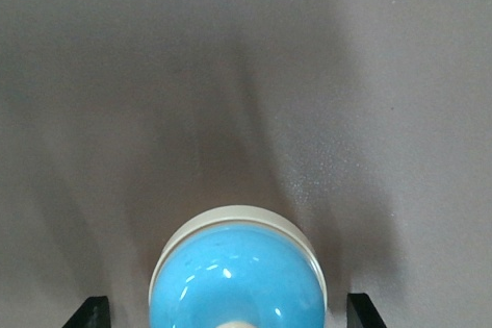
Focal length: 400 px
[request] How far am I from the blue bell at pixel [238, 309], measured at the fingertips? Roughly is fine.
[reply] The blue bell at pixel [238, 309] is 6 cm away.
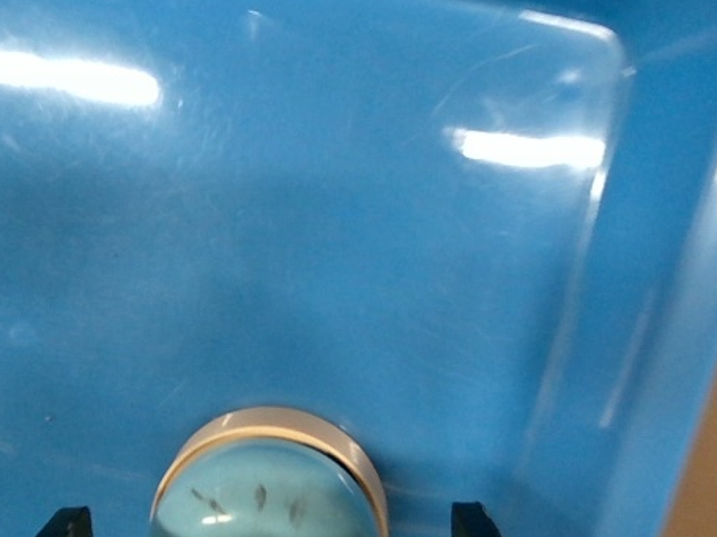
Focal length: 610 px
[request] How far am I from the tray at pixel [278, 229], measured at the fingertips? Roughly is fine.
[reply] The tray at pixel [278, 229] is 8 cm away.
